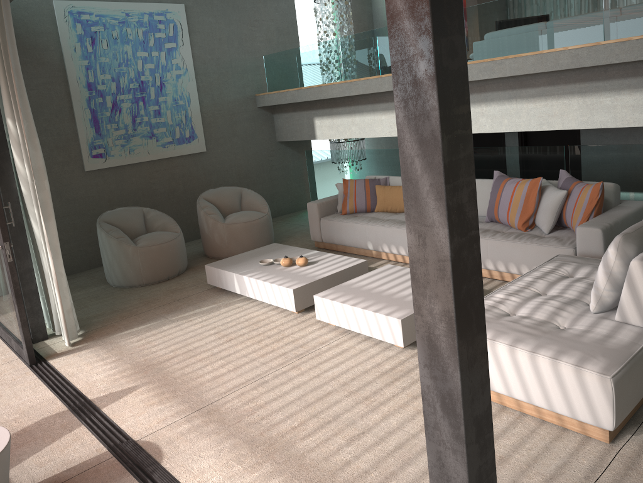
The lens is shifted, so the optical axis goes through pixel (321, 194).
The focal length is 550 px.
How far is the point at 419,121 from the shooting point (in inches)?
48.7

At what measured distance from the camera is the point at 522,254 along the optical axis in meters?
4.66

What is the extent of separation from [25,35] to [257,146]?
3460 millimetres

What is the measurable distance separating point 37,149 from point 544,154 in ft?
16.5

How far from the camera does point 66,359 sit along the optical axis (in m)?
4.34

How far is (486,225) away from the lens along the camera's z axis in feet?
17.3

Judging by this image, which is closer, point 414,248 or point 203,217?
point 414,248

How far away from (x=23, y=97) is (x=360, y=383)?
10.9 ft

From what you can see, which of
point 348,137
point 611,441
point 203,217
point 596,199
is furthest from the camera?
point 348,137

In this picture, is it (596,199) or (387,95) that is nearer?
(596,199)

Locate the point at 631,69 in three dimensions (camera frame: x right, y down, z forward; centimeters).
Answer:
(272, -110, 487)

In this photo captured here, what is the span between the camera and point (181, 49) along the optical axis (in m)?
7.67

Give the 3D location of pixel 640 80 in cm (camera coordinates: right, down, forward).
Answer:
(278, -100, 484)

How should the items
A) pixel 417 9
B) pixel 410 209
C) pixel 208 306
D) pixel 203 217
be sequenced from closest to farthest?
pixel 417 9
pixel 410 209
pixel 208 306
pixel 203 217

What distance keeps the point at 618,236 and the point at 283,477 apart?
2123 millimetres

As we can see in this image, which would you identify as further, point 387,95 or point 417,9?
point 387,95

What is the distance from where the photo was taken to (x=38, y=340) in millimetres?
4765

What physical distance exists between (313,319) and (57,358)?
2.04 meters

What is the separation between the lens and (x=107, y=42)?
7.01 m

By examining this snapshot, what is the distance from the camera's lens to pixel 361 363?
3.72 meters

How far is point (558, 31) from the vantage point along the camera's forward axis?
5187mm

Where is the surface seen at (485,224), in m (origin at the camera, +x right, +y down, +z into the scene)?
(1.58, 0.29, 5.32)

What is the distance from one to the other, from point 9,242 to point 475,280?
3.91 m
